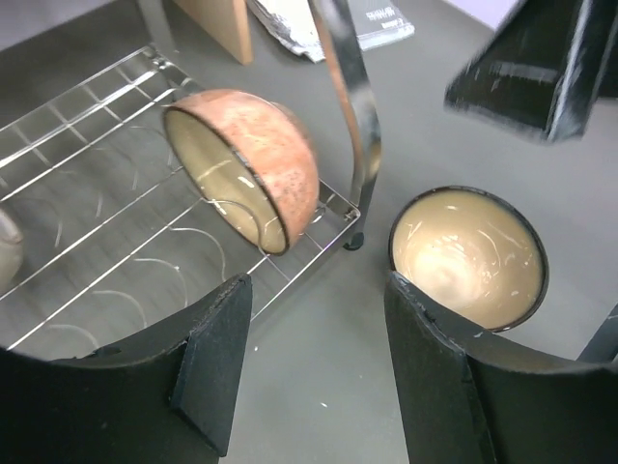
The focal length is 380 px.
(1) i need the depth for the surface at (68, 304)
Solution: ~13.1 in.
(2) Determine whether the surface at (51, 237) is positioned at a distance of less than 7 in from the camera.
Solution: No.
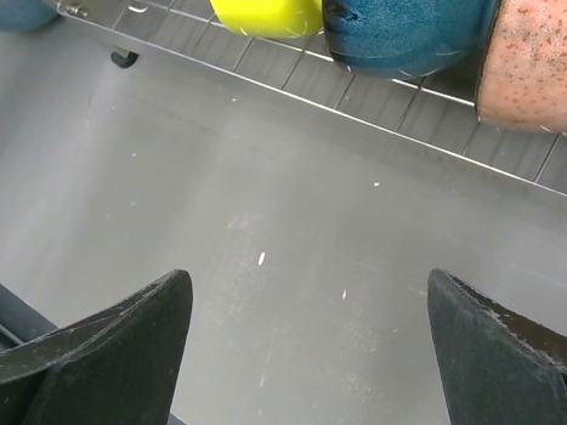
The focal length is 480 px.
(3) i need the depth for the surface at (289, 293)
Solution: ~12.0 in.
(4) Determine whether the surface at (299, 363) is positioned at a distance of less than 8.6 in from the camera.
Solution: No.
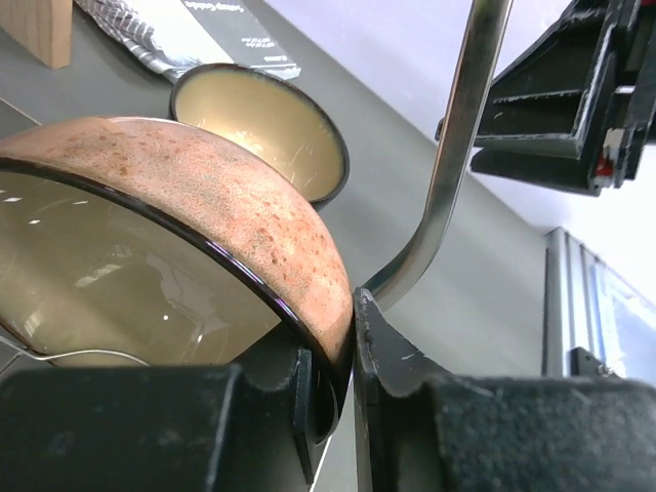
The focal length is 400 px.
(5) i need the depth for the surface at (1, 326)
Solution: ~5.4 in.
(6) Determine whether the surface at (37, 87) is positioned at a distance of less than 7.3 in from the camera.
Solution: No.
